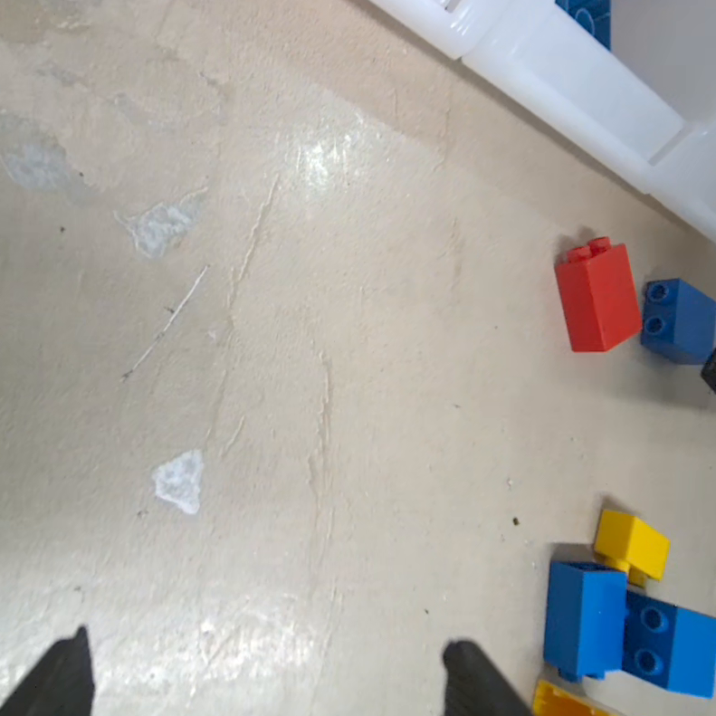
If an object sitting exactly at the photo's centre swapped places with the yellow brick at <628, 545>, which way would the yellow brick at <628, 545> move, right or left? -> Left.
Moving your eyes upward from the bottom of the picture, which do you hit first: the blue lego at <676, 334> or the blue brick at <586, 590>? -> The blue brick.
